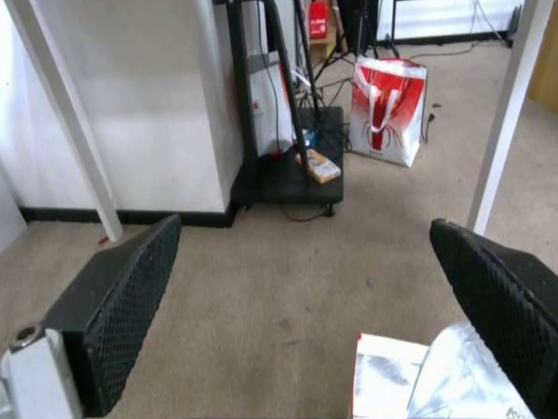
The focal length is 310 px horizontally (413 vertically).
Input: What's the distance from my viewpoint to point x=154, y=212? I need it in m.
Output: 1.116m
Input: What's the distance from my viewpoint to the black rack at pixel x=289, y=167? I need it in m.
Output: 1.186m
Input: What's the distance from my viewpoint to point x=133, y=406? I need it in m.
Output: 0.674m
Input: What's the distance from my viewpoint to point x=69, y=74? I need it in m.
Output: 0.931m
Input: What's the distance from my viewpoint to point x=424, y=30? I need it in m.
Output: 2.531m
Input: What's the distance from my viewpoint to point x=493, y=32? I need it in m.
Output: 2.449m
